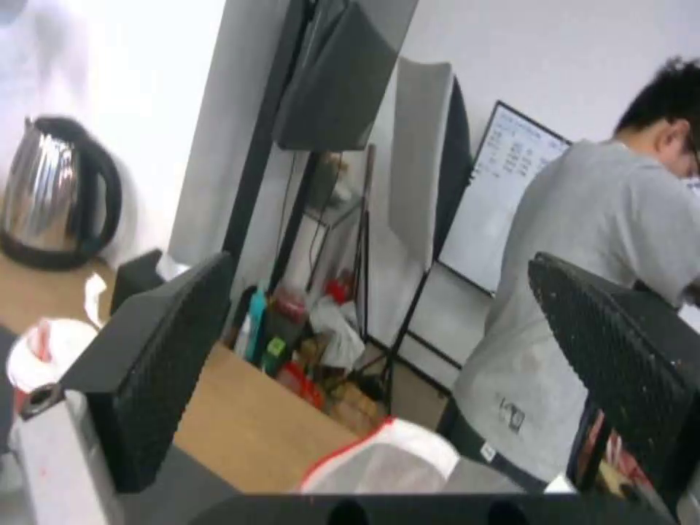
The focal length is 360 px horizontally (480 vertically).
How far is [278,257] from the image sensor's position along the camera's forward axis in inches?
58.71

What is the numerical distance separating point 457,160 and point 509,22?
136.3 centimetres

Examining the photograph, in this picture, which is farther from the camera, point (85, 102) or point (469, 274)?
point (469, 274)

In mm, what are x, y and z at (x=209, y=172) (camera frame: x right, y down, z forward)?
(-347, -163, 865)

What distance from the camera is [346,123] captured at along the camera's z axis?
3.653ft

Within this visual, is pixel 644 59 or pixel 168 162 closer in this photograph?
pixel 168 162

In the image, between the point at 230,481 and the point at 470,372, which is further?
the point at 470,372

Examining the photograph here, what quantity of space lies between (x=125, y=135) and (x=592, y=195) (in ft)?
3.62

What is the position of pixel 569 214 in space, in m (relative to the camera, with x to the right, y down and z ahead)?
(0.544, -0.087, 0.880)

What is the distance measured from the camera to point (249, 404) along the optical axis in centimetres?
76.0

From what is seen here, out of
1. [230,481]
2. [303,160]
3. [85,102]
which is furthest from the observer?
[303,160]

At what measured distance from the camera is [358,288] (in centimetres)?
286.8

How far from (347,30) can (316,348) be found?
148.1cm

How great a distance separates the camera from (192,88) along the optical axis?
751mm

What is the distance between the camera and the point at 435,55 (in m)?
2.61

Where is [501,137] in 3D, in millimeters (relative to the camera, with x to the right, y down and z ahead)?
(1015, -629, 2393)

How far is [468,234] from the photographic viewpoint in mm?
2559

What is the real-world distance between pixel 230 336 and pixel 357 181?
6.048 feet

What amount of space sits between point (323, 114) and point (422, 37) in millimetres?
2105

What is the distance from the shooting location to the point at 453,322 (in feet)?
9.90

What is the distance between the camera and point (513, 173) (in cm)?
241.4

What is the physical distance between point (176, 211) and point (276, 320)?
1.889 ft

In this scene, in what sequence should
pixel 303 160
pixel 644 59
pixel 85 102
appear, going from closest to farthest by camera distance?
1. pixel 85 102
2. pixel 303 160
3. pixel 644 59
